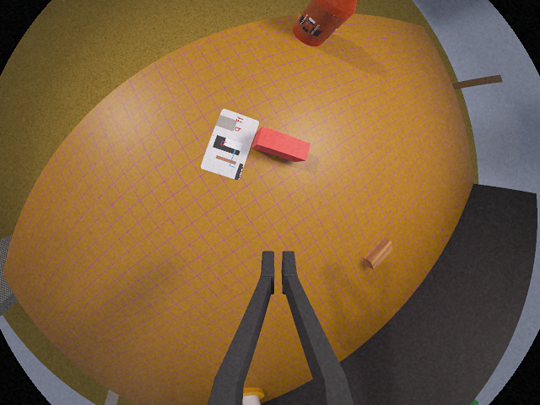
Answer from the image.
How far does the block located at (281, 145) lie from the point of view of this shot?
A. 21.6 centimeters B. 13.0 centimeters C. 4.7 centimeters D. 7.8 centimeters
A. 21.6 centimeters
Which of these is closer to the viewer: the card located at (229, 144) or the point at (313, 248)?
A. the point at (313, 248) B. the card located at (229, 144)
B. the card located at (229, 144)
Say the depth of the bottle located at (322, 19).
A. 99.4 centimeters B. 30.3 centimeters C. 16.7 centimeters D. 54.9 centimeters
C. 16.7 centimeters
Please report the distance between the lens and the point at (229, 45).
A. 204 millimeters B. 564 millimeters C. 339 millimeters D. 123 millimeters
A. 204 millimeters
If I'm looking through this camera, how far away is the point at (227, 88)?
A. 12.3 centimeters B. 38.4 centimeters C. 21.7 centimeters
C. 21.7 centimeters
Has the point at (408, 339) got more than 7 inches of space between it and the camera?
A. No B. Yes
B. Yes
